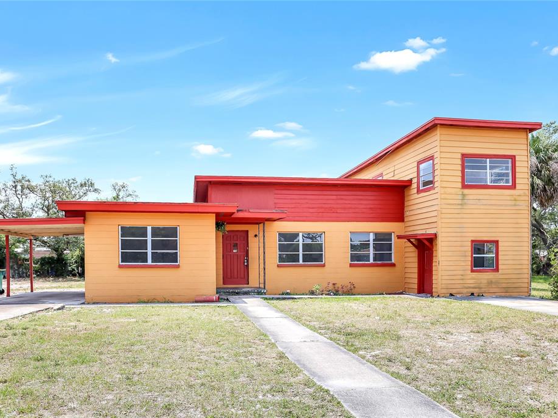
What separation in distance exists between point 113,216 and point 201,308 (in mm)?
4346

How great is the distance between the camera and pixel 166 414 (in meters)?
5.09

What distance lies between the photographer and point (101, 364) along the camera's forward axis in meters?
7.07

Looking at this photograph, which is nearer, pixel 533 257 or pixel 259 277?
pixel 259 277

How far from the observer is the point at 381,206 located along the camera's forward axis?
19.8m

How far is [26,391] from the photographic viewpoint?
19.0 feet

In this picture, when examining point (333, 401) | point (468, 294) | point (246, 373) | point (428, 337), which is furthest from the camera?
point (468, 294)

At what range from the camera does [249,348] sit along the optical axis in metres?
8.26

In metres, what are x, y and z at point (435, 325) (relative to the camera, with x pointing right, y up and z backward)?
(3.32, -2.47, -10.80)

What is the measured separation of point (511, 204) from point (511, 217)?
1.45ft

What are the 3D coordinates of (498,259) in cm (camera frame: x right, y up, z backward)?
(750, -173, -1740)

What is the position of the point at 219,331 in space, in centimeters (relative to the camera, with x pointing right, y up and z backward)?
(-114, -235, -981)

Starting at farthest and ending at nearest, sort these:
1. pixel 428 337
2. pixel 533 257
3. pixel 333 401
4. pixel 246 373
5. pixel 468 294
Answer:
pixel 533 257, pixel 468 294, pixel 428 337, pixel 246 373, pixel 333 401

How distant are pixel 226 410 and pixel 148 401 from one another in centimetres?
89

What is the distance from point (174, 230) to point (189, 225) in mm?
482

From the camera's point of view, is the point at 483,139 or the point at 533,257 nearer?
the point at 483,139

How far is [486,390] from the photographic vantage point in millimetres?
5963

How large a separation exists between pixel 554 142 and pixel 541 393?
21671 millimetres

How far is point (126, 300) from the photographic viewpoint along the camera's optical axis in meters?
15.7

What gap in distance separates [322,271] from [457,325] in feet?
28.3

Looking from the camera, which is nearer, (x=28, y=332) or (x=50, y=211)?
(x=28, y=332)

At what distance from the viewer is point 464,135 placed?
17065 mm

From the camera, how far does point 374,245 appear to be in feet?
64.8
